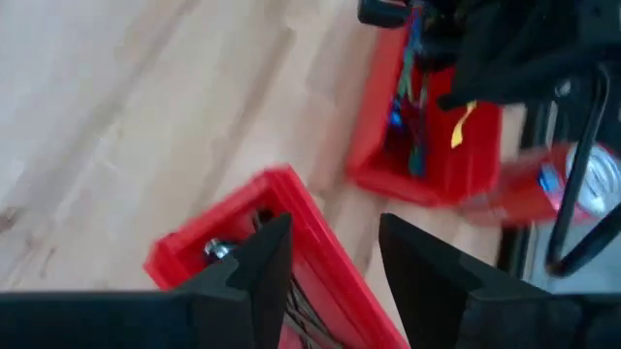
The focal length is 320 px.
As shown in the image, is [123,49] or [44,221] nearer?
[44,221]

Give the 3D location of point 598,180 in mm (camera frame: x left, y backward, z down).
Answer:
(-218, -236, 6)

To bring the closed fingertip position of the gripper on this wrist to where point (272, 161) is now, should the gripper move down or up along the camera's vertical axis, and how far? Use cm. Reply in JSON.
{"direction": "up", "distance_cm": 2.9}

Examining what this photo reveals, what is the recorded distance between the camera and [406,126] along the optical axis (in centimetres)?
34.7

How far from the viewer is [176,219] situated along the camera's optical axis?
273 mm

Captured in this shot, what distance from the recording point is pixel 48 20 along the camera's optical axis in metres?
0.282

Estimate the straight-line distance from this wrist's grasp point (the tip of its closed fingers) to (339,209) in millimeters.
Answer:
205

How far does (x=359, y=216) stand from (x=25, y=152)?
0.296 metres

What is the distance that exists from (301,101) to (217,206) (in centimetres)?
14.8

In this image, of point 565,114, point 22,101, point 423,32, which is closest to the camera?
point 423,32

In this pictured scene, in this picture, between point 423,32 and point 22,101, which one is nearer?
point 423,32

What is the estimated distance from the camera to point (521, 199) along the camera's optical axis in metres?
0.263

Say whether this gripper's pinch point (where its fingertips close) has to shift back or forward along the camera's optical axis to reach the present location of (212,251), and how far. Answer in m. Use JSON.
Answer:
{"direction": "forward", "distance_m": 0.143}

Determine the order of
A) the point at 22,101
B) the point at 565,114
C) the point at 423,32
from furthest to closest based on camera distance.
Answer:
the point at 565,114 > the point at 22,101 > the point at 423,32

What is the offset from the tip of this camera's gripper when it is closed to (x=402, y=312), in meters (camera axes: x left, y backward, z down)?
(-0.015, 0.021, 0.021)

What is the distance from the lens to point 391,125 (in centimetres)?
33.9

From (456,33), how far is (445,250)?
204 millimetres

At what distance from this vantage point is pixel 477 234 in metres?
0.343

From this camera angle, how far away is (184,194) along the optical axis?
28.0cm

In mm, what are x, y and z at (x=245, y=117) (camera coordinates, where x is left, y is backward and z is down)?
(62, -309, -54)

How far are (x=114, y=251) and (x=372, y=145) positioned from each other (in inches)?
8.96

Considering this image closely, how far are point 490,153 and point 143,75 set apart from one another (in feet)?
1.038

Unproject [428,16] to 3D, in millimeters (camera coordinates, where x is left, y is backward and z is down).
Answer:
(-85, -223, -111)

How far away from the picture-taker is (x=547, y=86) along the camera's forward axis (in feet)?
0.574

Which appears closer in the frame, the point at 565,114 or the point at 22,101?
the point at 22,101

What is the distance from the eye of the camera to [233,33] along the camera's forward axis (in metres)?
0.324

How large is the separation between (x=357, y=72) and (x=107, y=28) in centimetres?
25.2
